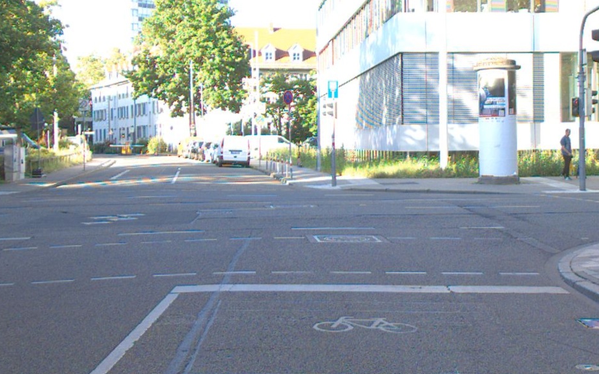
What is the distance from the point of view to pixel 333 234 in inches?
682

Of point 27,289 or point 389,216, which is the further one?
point 389,216

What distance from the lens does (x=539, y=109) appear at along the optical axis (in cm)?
4714

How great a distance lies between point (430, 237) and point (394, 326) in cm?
787

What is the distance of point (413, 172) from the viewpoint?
41.1 m

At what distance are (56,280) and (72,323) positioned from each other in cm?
331

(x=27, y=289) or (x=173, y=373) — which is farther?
(x=27, y=289)

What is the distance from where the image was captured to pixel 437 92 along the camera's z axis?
154 ft

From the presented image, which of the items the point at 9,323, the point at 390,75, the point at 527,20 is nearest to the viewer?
the point at 9,323

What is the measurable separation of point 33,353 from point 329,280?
171 inches

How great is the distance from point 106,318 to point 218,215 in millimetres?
12458

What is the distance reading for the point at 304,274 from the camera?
1247 cm

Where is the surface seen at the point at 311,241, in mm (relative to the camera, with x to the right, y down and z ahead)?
(201, 798, 16130)

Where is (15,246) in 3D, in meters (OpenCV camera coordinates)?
(-4.56, 0.91, 17.26)

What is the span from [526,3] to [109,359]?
149 ft

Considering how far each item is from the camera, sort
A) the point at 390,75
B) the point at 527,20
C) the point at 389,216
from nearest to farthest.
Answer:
the point at 389,216 → the point at 527,20 → the point at 390,75

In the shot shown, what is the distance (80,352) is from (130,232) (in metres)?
10.4

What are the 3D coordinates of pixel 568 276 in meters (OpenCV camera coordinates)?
(3.24, 1.03, 12.43)

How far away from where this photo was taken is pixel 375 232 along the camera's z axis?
1762 centimetres

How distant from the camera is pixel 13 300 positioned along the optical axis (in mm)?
11301

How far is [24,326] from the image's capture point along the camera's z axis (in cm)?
953

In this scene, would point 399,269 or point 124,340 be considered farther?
point 399,269

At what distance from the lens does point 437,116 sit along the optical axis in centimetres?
4687
